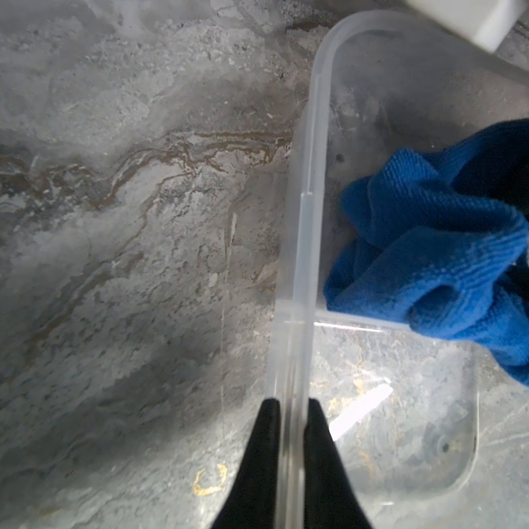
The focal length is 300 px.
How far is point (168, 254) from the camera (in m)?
0.129
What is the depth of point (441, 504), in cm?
15.6
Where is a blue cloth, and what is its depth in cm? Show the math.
Location: (410, 197)
Opposite edges: (407, 150), (528, 386)
Apparent size = √((528 - 407)² + (386 - 150)²) = 265 px
Real size ≈ 8.6 cm
Distance = focal length · real size / apparent size = 300 · 8.6 / 265 = 9.7 cm
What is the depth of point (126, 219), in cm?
12.6
